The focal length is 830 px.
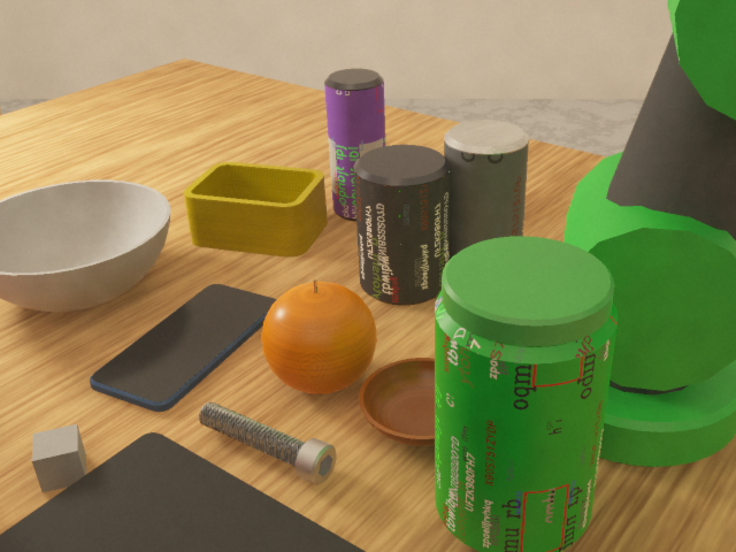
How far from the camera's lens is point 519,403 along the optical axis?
0.379 m

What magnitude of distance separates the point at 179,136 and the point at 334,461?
0.611 meters

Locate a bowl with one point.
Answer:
(64,242)

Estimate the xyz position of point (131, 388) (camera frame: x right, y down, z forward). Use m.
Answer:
(-0.160, 0.076, 0.570)

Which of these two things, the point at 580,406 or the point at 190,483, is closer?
the point at 580,406

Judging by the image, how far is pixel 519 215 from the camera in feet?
2.151

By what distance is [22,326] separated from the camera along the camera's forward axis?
658mm

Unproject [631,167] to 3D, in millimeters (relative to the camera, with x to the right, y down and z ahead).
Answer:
(145, -60, 451)

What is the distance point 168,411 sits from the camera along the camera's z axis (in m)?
0.560

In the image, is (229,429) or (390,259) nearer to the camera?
(229,429)

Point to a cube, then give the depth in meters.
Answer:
[59, 458], 0.492 meters

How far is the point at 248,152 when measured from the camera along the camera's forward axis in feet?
3.115

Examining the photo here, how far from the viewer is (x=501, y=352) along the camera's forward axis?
37.1 cm

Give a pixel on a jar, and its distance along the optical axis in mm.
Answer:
[521,391], 375 mm

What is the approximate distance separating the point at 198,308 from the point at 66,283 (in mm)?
98

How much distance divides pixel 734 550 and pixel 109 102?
0.947 metres

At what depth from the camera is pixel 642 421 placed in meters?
0.477

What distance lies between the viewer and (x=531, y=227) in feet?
2.511

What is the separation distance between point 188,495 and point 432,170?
28.7cm

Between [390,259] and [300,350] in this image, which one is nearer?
[300,350]

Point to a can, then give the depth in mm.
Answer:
(403, 222), 617 mm
